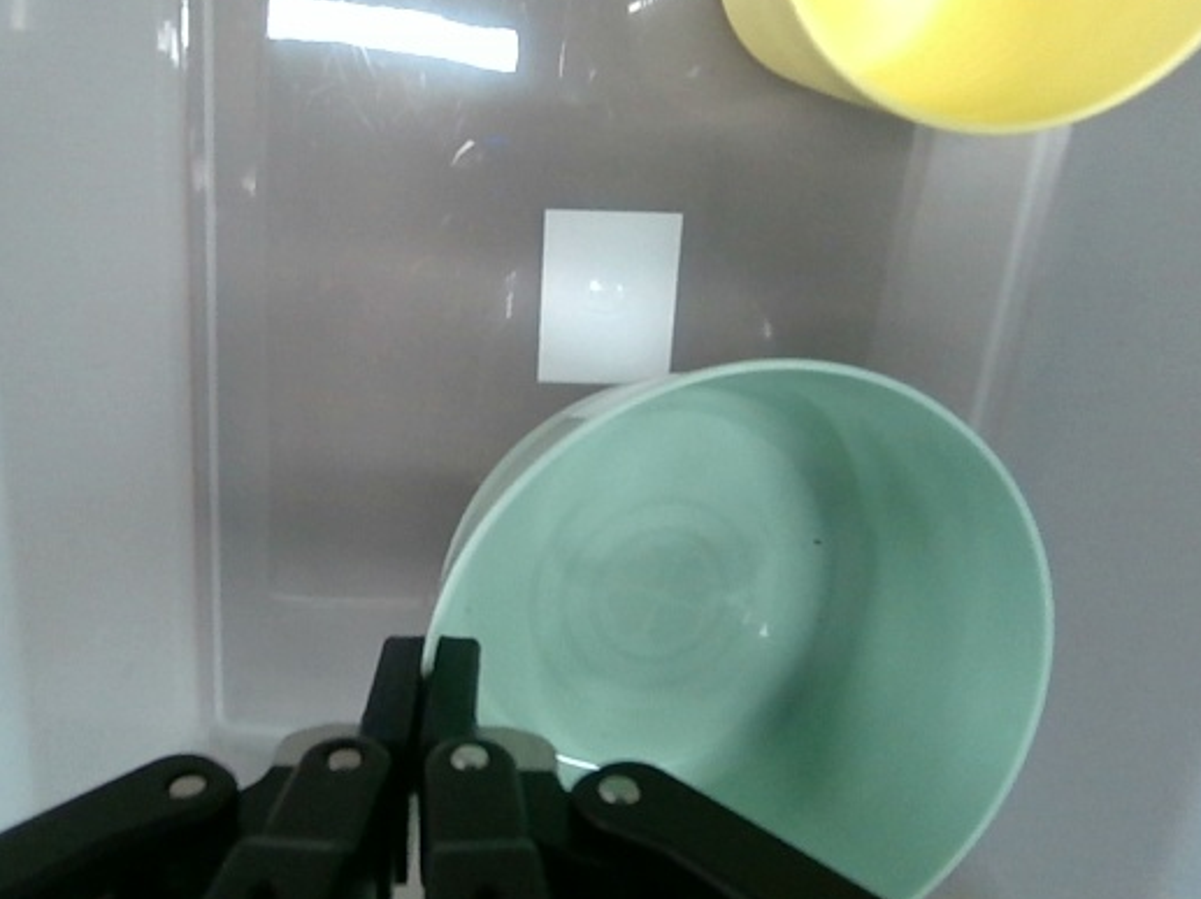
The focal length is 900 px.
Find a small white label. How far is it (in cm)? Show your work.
Location: (612, 298)
Edge pixels: (539, 295), (676, 300)
Size in pixels = sqrt((676 - 539)**2 + (300 - 295)**2) = 137 px
Physical size ~ 3.6 cm
Distance = focal length * physical size / size in pixels = 900 * 3.6 / 137 = 23.6 cm
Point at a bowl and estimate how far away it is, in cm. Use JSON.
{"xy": [758, 609], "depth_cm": 21.8}
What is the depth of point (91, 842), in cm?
9.8
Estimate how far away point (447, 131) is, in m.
0.23
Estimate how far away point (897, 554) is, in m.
0.19
